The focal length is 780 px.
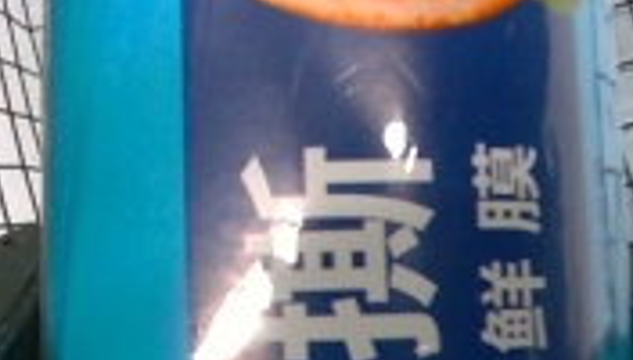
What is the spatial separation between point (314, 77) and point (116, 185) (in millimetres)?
18

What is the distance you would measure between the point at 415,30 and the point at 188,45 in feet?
0.058

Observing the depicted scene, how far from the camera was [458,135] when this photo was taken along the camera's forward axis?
63mm

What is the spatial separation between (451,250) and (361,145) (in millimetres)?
11

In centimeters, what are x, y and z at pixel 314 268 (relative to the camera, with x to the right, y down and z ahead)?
(0.0, 0.7, 6.0)

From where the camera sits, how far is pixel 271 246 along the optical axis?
0.061 meters

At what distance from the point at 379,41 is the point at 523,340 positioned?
1.03 inches

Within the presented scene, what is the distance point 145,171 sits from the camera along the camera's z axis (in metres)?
0.062

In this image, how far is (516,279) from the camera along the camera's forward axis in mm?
64

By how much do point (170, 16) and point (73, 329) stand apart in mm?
27

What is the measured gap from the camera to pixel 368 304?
0.199 feet

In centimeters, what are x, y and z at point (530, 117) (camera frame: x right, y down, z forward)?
(1.7, -0.5, 6.5)

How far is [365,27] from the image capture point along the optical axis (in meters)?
0.062

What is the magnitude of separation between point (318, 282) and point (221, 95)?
0.016m

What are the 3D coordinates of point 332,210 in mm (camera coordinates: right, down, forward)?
(1, 2, 61)

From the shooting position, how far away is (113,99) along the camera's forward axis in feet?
0.208

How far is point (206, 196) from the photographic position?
0.061 meters

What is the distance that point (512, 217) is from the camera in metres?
0.064
